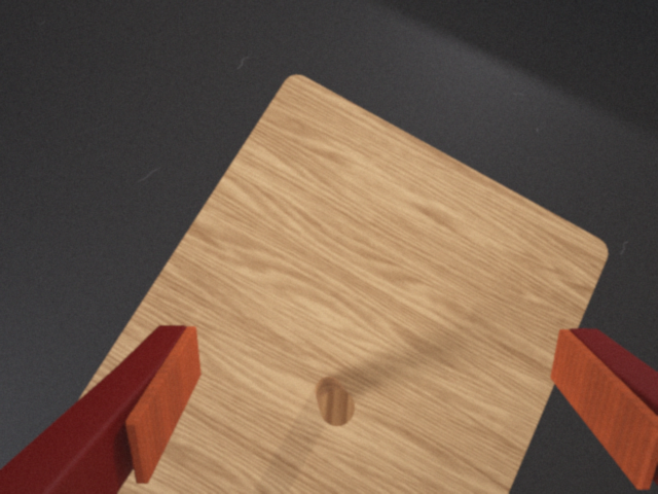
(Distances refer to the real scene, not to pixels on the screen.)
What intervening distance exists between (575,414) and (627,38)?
317 millimetres

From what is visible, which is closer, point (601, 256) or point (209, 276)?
point (209, 276)

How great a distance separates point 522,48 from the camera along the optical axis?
0.367m

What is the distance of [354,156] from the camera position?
33.8cm

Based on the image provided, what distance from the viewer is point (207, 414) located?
0.972 ft

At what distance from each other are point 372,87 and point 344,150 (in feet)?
0.194

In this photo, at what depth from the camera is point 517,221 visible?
0.338 m

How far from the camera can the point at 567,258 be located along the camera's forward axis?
1.100 ft

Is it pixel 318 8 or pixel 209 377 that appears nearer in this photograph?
pixel 209 377

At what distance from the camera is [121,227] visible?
0.316 metres

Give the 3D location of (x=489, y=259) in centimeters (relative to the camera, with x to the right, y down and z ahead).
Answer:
(12.2, 1.0, 33.1)

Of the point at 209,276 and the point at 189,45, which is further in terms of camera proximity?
the point at 189,45

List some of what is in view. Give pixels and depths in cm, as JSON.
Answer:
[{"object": "cylinder", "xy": [334, 401], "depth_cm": 24.0}]

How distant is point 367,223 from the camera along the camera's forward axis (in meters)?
0.329

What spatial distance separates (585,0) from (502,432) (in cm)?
36.8

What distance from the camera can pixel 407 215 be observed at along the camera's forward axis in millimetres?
332

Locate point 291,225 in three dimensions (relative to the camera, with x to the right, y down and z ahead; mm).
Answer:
(-28, -16, 325)

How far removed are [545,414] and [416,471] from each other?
102 mm
